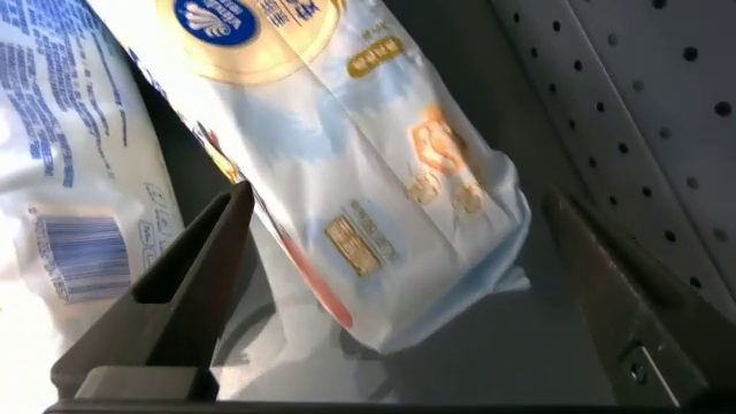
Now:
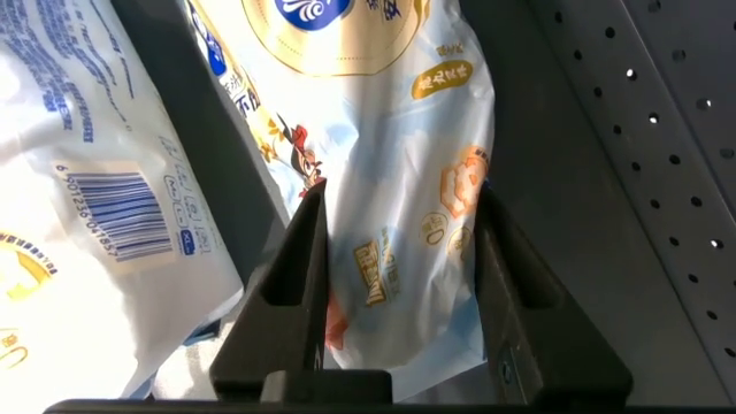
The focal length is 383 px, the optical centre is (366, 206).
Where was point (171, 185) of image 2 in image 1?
[146, 231]
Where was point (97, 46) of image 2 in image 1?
[99, 100]
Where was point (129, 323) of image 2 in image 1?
hidden
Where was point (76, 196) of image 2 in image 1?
[41, 238]
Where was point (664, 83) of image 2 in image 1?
[654, 158]
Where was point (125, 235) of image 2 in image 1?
[82, 279]
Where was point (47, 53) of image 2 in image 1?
[47, 106]
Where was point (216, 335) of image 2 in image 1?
hidden
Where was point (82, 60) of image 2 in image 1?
[80, 112]
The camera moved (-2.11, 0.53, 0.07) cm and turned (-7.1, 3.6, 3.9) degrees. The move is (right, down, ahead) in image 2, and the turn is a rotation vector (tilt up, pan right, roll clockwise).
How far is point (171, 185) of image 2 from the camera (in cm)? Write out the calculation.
In image 1: (146, 231)
Lens distortion: small
Corrected for the turn = (146, 231) rotated by (7.1, -3.6, -3.9) degrees = (114, 200)
Parallax in x = 114 - 171 = -57 px
Pixels from centre = 114 - 366 = -252 px
Depth = (focal length * move right - pixels from centre * move ahead) / parallax = (383 * (-2.11) - (-252) * 0.07) / (-57) = (-808.13 - (-17.64)) / (-57) = -790.49 / (-57) = 13.9 cm
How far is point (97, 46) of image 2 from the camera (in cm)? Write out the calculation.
In image 1: (99, 100)
Lens distortion: small
Corrected for the turn = (99, 100) rotated by (7.1, -3.6, -3.9) degrees = (40, 61)
Parallax in x = 40 - 97 = -57 px
Pixels from centre = 40 - 366 = -326 px
Depth = (focal length * move right - pixels from centre * move ahead) / parallax = (383 * (-2.11) - (-326) * 0.07) / (-57) = (-808.13 - (-22.82)) / (-57) = -785.31 / (-57) = 13.8 cm
